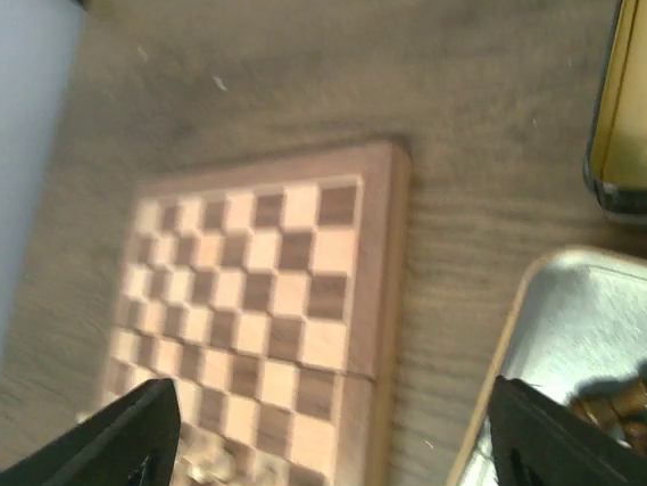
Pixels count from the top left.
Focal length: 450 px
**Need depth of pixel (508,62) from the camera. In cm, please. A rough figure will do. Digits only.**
27

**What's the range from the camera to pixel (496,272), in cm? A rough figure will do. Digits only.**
25

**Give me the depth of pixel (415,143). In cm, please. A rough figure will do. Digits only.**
29

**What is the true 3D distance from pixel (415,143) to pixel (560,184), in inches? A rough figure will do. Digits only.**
4

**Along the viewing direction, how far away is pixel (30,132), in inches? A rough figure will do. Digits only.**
28

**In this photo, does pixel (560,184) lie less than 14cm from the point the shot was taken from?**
Nope.

